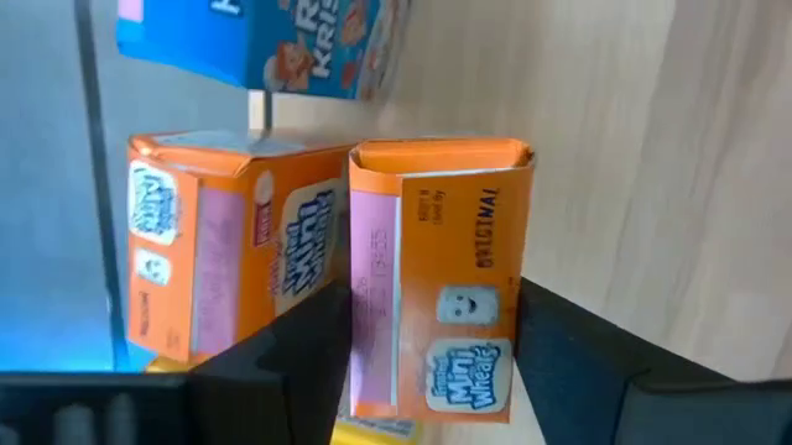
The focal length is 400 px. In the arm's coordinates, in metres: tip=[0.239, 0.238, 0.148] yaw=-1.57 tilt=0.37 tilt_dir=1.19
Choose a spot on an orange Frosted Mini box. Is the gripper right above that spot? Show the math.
Orange Frosted Mini box: at (438, 189)
Going straight down, the gripper lands at: (435, 296)
Offset right in the image: about 0.005 m
Offset up in the image: about 0.031 m
Image right, in the arm's axes = (cos(yaw), sin(yaw)) = (cos(-1.57), sin(-1.57)) = (0.001, -1.000)
Image up, in the arm's axes = (-sin(yaw), cos(yaw)) = (1.000, 0.001)
Move = offset right * image right + offset up * image up = 0.005 * (0.001, -1.000) + 0.031 * (1.000, 0.001) = (0.031, -0.005) m
New position = tip + move = (0.239, 0.238) + (0.031, -0.005) = (0.270, 0.233) m
Length of the move = sqrt(0.031^2 + (-0.005)^2) = 0.031 m
Lined up (within 0.02 m)? 0.031 >= 0.02, so no
